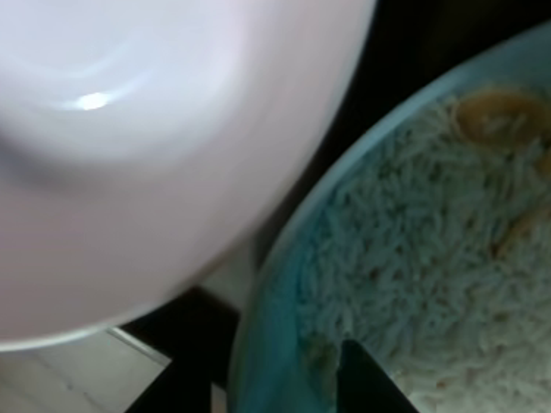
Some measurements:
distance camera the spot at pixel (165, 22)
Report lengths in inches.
3.8 in.
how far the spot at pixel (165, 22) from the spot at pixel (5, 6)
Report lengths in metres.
0.034 m.
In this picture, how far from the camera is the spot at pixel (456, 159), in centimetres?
9.5 cm.
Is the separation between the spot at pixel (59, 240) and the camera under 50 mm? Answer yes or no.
No.
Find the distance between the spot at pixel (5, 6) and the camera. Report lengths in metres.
0.097 m.
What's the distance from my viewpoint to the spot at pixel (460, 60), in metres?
0.100 m.
